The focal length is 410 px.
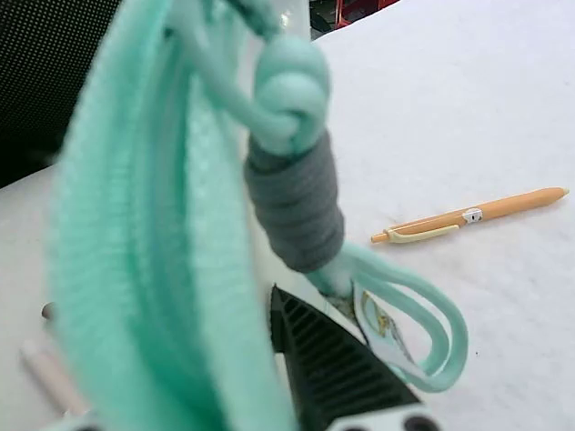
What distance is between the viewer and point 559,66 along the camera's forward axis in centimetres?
35.2

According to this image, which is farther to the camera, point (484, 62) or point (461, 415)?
point (484, 62)

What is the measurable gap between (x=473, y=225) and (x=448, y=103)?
0.12 m

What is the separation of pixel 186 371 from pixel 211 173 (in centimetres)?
6.0

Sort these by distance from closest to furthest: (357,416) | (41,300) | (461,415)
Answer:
(357,416) → (461,415) → (41,300)

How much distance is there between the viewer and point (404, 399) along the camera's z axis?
108 millimetres

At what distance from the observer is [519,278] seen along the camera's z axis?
0.26m

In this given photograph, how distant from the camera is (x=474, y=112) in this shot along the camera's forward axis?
1.113ft

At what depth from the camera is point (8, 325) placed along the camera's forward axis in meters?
0.30

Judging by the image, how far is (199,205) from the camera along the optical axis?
0.387 ft

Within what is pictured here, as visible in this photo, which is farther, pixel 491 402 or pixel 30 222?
pixel 30 222

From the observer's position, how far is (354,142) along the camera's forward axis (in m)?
0.34

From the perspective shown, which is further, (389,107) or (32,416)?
(389,107)

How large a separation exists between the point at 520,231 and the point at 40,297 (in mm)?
345

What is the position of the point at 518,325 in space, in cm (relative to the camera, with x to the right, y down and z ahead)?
(13.6, 6.5, 24.3)

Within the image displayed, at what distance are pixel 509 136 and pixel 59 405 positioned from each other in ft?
1.21

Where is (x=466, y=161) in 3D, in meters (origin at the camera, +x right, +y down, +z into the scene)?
(0.136, -0.041, 0.314)

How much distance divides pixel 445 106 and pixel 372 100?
0.06 metres

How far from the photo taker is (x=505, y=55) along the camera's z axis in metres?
0.37

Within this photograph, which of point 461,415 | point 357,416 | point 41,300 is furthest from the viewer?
point 41,300

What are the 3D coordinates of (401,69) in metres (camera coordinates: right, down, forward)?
(0.106, -0.136, 0.384)

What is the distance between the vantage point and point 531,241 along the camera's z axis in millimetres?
268

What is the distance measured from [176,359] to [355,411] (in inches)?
2.11
